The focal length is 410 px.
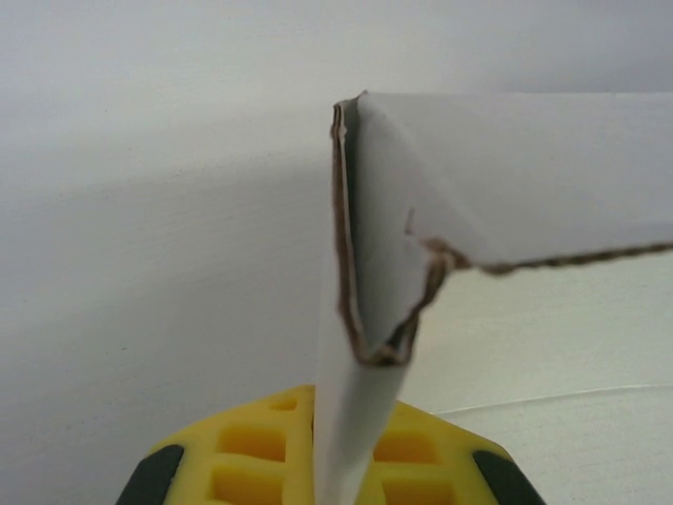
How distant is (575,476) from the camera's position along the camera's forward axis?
0.174m

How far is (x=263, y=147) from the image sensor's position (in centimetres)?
23.0

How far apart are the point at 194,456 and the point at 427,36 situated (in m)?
0.334

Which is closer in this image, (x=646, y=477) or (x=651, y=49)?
(x=646, y=477)

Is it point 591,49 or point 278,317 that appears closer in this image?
point 278,317

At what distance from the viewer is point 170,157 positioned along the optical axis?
8.46 inches

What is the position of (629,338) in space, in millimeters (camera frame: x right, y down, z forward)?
(155, 45, 213)

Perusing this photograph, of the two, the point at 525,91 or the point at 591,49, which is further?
the point at 591,49

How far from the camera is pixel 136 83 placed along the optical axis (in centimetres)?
23.6

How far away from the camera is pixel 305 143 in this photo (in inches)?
9.33

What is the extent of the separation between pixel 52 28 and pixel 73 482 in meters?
0.250

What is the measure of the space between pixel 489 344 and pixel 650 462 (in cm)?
8.5

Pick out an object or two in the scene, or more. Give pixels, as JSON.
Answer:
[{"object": "paper", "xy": [504, 178]}]

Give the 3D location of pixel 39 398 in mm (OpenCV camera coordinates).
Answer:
(-109, 54, 151)

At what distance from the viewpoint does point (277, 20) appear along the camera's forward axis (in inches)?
11.40

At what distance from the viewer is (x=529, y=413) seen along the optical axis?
18.4 centimetres

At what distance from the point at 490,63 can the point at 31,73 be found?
0.304m

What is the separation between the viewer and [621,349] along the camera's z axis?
0.209 meters
